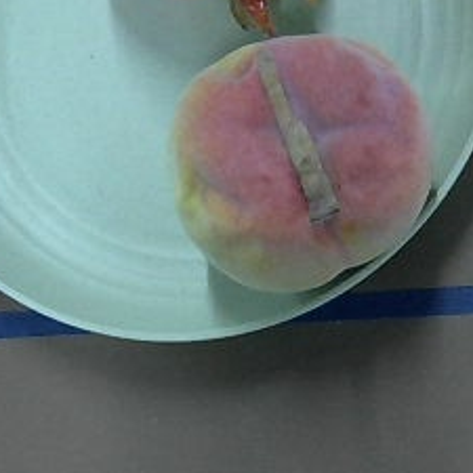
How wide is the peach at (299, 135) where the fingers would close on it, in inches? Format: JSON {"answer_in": 3}
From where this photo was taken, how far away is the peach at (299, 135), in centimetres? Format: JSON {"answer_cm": 28}
